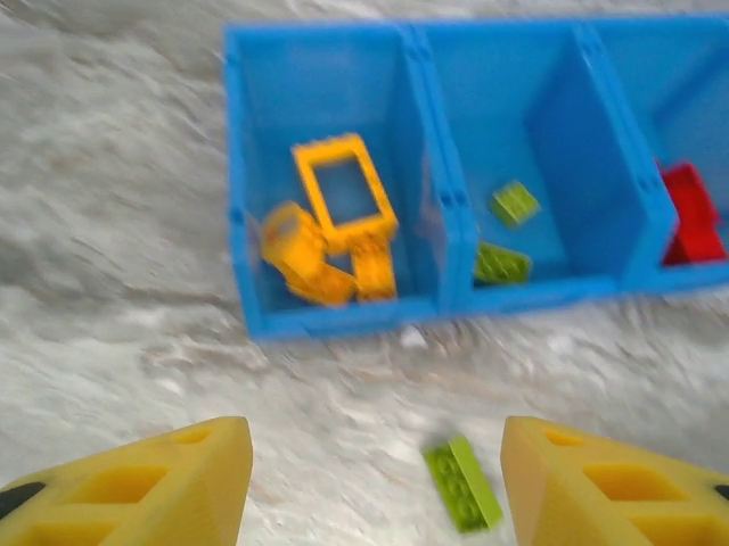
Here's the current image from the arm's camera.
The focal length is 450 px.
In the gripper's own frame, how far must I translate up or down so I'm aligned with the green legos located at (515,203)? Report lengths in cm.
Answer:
4.9 cm down
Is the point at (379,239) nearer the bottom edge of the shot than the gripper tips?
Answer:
no
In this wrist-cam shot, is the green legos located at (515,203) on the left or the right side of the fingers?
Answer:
right
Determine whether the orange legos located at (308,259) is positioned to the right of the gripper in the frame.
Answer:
no
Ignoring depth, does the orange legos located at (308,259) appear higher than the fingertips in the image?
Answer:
yes
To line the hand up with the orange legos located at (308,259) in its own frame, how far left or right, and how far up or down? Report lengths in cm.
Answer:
5.3 cm to the left and 7.1 cm down
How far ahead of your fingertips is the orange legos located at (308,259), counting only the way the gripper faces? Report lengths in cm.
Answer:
approx. 25.4 cm
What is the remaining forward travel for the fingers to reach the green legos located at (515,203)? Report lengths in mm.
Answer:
approx. 339 mm
